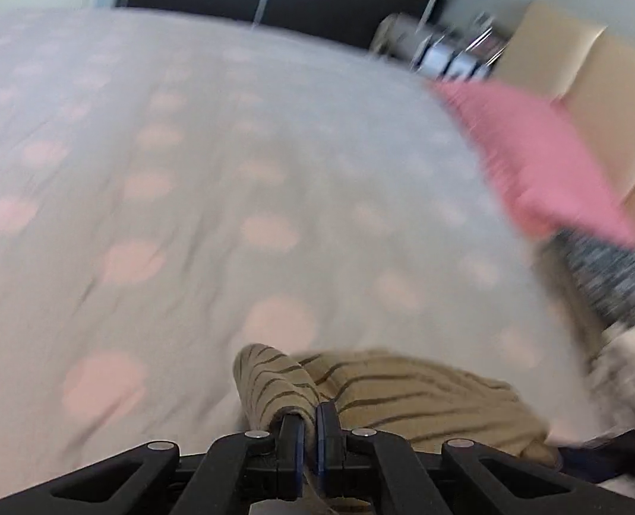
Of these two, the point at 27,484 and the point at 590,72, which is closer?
the point at 27,484

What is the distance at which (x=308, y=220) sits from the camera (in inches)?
23.34

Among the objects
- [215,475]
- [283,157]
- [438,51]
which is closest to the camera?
[215,475]

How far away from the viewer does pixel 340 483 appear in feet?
0.306

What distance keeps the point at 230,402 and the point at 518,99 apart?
3.948 ft

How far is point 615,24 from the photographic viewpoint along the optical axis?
116.1 cm

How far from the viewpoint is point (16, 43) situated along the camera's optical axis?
0.842 meters

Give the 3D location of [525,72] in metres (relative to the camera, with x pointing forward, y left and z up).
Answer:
(1.522, -0.818, 0.761)

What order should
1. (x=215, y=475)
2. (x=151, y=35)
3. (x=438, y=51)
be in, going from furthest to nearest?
(x=438, y=51) > (x=151, y=35) > (x=215, y=475)

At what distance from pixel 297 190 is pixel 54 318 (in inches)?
15.31

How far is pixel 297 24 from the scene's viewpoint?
2266 mm

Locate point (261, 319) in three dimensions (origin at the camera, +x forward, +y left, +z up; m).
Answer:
(0.434, 0.056, -0.061)

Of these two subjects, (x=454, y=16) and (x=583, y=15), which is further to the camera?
(x=454, y=16)

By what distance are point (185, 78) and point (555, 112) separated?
105.0 cm

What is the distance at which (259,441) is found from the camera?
102 mm

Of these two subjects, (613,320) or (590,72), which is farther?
(590,72)

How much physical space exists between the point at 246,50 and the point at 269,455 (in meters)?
1.218

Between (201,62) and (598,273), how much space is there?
0.940 metres

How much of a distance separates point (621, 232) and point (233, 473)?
1.056 m

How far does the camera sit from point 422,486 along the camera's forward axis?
7.4cm

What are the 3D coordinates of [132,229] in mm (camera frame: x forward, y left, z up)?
(469, 208, 36)

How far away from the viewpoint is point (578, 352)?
1.916 ft

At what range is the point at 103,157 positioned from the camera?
1.831ft
